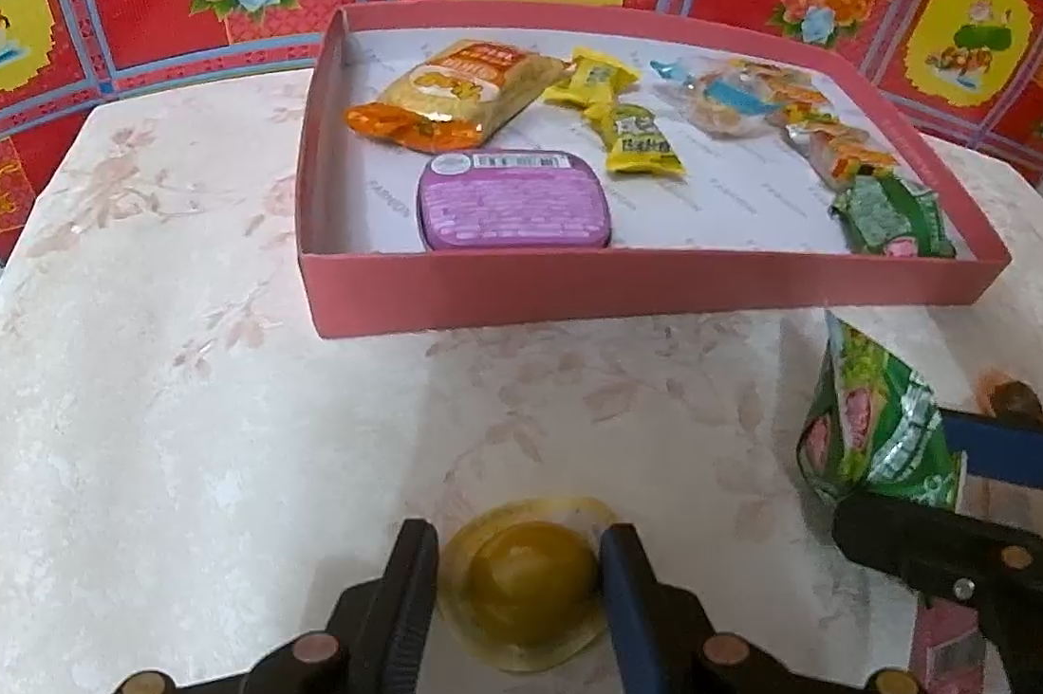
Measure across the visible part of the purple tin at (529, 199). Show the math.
True size ≈ 5.9 cm
Edges: (415, 202), (605, 198)
Size in the image = √((605 − 415)² + (202 − 198)²) = 190 px
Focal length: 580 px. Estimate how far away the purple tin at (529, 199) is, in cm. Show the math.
Depth = focal length × true size / size in the image = 580 × 5.9 / 190 = 18.0 cm
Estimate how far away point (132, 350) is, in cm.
14.7
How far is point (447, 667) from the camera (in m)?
0.116
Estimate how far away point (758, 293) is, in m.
0.173
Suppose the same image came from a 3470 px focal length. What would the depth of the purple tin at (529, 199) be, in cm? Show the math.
Depth = focal length × true size / size in the image = 3470 × 5.9 / 190 = 107.8 cm
